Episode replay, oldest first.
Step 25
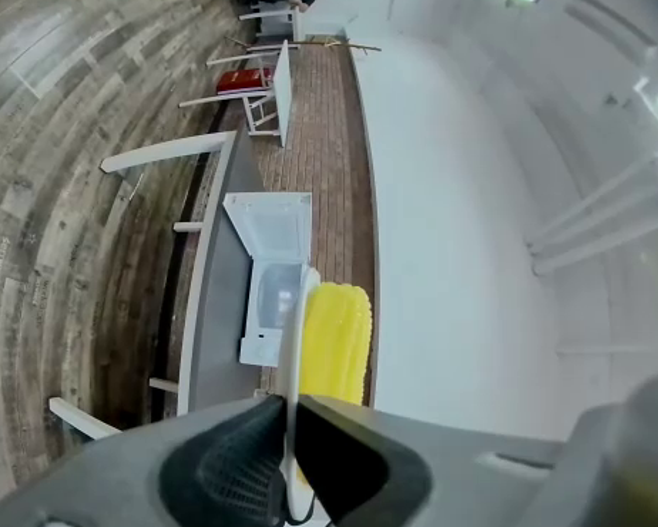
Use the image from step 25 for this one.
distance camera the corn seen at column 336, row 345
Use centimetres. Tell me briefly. Somewhere near 13.2 centimeters.
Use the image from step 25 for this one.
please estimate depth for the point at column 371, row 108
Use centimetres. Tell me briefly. Maybe 177.1 centimeters.
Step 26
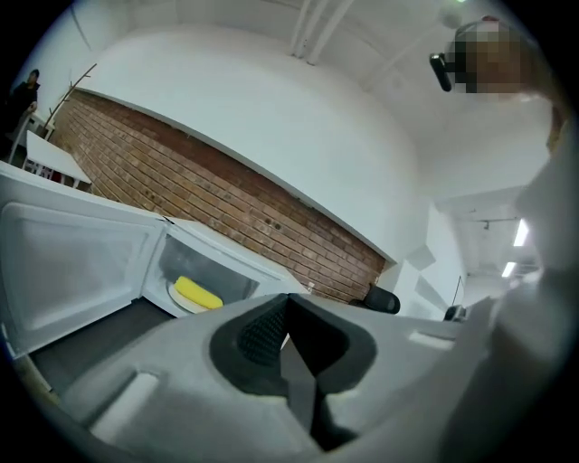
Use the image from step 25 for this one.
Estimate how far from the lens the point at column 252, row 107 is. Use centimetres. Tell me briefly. Looks like 133.9 centimeters.
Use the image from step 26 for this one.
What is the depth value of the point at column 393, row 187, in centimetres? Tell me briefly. The point at column 393, row 187 sits about 104.6 centimeters away.
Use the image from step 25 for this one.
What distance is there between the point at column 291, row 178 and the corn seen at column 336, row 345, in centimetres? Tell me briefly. That's roughly 164.7 centimeters.
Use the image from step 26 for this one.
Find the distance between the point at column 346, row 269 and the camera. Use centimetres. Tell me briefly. It's about 101.9 centimeters away.
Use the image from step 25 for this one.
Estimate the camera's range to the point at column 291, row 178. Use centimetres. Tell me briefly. About 159.5 centimeters from the camera.
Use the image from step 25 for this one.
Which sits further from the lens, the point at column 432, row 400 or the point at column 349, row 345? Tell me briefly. The point at column 432, row 400.
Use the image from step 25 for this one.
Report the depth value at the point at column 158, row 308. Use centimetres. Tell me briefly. About 112.4 centimeters.
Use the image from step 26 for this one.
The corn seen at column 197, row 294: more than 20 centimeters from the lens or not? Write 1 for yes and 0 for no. 1
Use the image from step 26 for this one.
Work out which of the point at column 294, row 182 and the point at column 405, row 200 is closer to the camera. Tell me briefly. The point at column 294, row 182 is closer.
